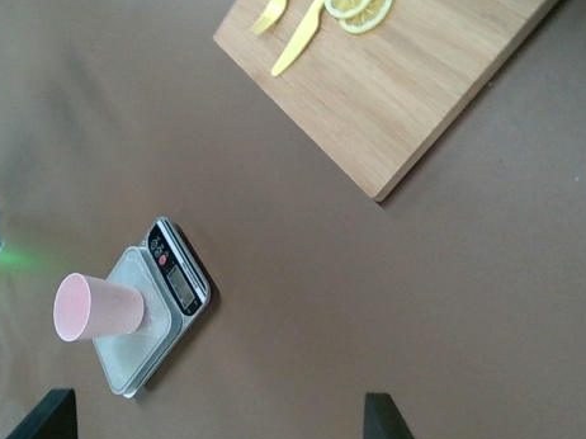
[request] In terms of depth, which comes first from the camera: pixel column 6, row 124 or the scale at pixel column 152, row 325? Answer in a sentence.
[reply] That would be the scale at pixel column 152, row 325.
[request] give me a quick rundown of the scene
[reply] A digital scale with a pink cup on it sits at the left of a plain brown surface. At the top there's a cutting board holding a yellow knife, a yellow fork and lemon slices. Two dark gripper tips show along the bottom edge, and there's a faint green glow at the left.
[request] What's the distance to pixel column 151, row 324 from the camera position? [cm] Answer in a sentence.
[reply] That's 57.5 cm.
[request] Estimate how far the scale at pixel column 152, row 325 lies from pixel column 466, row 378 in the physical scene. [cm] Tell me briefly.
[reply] Best guess: 35.3 cm.
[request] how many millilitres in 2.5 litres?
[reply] 2500 mL
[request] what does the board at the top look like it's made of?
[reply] Light-coloured wood
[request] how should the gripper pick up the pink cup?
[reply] Grip it gently around the sides so the thin wall doesn't get squashed, and lift it straight off.
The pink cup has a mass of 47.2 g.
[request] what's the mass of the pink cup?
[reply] 47.2 g
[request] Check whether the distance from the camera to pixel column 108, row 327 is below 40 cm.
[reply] No.
